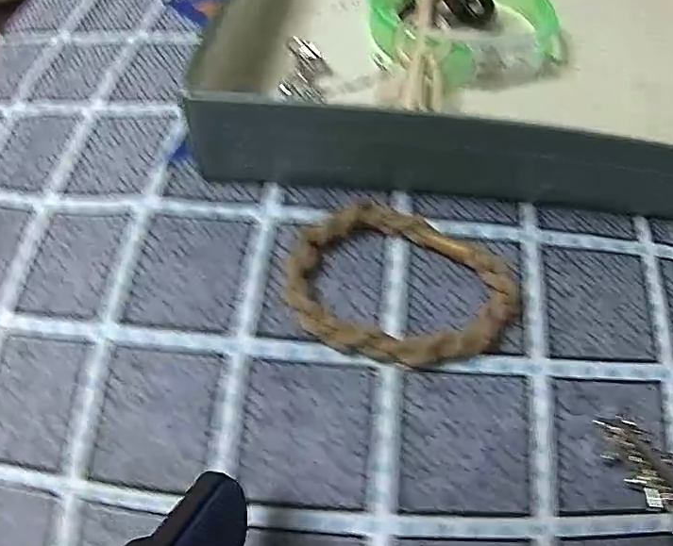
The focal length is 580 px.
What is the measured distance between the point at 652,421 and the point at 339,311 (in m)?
0.09

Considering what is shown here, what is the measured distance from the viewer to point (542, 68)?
0.20 m

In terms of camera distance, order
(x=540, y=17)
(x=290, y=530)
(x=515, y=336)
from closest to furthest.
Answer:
(x=290, y=530)
(x=515, y=336)
(x=540, y=17)

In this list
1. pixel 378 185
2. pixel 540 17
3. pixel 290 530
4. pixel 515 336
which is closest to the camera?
pixel 290 530

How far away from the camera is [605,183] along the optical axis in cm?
15.9

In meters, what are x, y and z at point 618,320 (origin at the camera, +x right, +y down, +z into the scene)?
(0.080, 0.013, 0.151)

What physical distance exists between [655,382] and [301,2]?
20.1 centimetres

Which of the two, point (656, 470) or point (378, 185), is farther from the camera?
point (378, 185)

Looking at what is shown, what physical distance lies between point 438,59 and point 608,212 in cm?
7.8

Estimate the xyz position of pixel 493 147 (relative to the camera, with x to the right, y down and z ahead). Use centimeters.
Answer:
(4.2, -3.5, 15.3)

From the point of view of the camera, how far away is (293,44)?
0.21 metres

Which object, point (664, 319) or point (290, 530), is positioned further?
point (664, 319)

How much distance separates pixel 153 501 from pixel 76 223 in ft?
0.29

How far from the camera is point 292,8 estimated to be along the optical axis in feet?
0.75

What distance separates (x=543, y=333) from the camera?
150 millimetres

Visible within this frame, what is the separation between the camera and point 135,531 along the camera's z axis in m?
0.12

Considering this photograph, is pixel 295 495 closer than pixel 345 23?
Yes

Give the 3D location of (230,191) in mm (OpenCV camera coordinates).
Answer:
(-33, -25, 178)

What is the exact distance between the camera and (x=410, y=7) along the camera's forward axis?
8.10 inches

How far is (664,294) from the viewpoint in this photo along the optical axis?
15.5cm

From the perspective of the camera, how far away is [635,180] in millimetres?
156

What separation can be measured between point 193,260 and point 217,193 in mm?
25

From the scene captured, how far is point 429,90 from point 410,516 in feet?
0.45
